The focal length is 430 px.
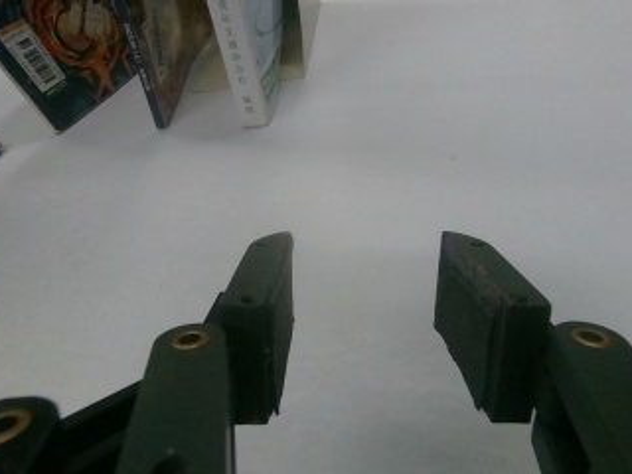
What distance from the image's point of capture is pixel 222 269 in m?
0.187

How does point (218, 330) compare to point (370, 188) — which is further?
point (370, 188)

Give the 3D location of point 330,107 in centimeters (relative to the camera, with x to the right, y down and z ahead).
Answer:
(0.9, -7.8, 25.8)

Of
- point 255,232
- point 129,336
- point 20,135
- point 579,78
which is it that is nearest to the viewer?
point 129,336

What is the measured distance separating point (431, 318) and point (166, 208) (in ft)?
0.473

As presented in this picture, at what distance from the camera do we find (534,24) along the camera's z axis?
11.14 inches

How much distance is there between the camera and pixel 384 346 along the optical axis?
5.85 inches

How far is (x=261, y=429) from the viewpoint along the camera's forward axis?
138 mm

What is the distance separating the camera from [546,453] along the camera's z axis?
0.067 meters

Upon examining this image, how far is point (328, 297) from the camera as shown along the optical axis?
16.7cm

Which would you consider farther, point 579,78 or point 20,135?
point 20,135

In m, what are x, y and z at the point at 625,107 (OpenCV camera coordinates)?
(0.154, -0.065, 0.209)

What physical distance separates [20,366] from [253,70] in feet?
0.573

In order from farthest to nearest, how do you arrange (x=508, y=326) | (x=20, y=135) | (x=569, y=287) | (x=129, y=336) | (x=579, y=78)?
(x=20, y=135), (x=579, y=78), (x=129, y=336), (x=569, y=287), (x=508, y=326)

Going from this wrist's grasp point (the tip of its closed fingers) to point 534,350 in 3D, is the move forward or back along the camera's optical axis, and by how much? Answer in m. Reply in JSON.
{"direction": "back", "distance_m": 0.041}

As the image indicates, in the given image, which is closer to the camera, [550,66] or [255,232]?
[255,232]

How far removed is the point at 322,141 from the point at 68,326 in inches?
5.95

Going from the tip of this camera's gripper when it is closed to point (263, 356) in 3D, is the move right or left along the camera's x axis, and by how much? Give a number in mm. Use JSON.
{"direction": "left", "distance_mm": 21}

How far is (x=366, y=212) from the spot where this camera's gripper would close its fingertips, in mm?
85

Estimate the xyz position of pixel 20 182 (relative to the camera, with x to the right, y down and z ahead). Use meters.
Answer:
(-0.181, -0.033, 0.267)

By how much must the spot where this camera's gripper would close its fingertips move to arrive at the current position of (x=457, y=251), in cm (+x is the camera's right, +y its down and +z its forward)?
(1.8, -0.4, -2.2)

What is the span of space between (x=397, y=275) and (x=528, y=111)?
0.125m

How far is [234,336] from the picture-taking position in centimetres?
7.4

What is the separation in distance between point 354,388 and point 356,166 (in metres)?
0.115

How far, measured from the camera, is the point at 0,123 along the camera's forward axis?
0.329 metres

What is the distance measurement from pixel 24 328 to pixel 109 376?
0.180ft

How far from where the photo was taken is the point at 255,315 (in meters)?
0.073
